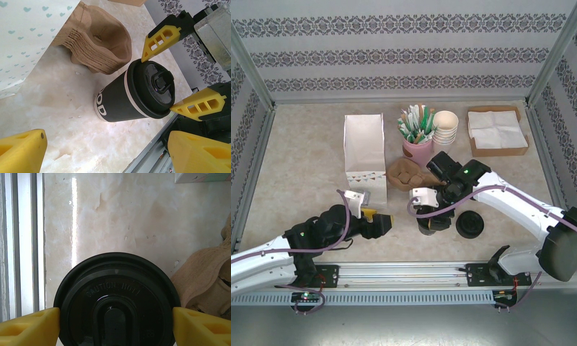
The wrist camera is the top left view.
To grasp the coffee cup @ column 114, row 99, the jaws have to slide right.
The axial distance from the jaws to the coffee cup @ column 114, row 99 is 11.9 centimeters.
